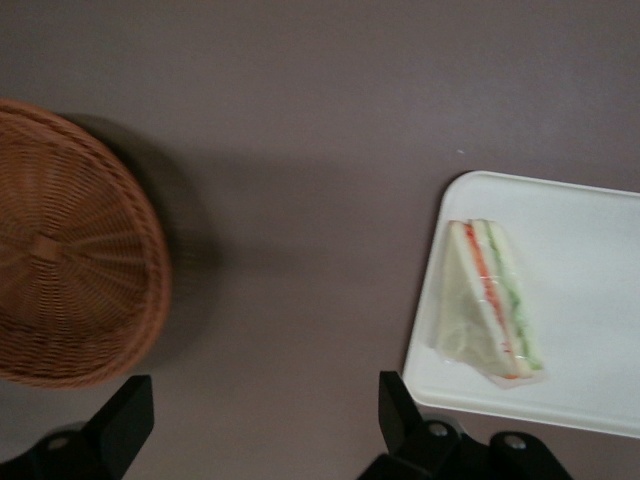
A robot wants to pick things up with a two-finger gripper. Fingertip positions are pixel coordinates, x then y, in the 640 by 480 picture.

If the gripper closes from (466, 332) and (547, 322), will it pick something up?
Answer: Yes

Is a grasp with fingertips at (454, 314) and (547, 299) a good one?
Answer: Yes

